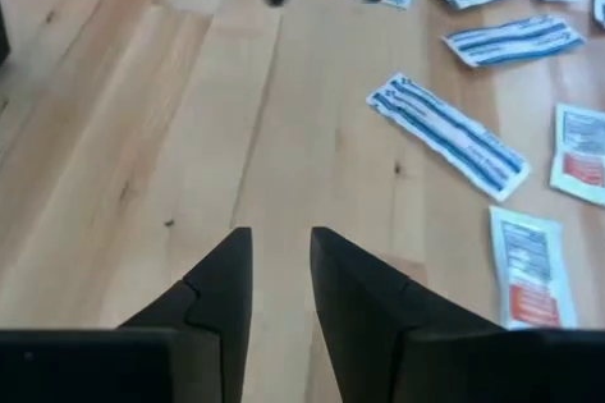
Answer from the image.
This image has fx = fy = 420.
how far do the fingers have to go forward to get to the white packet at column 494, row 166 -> 110 mm
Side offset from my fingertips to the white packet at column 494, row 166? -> 121 mm to the right
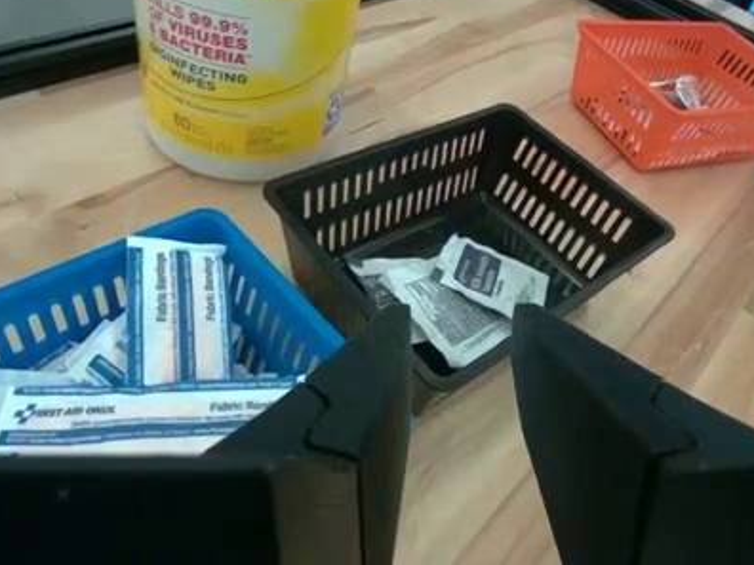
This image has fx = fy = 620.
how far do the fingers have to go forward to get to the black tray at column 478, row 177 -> 247 mm
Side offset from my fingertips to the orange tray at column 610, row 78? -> 127 mm to the right
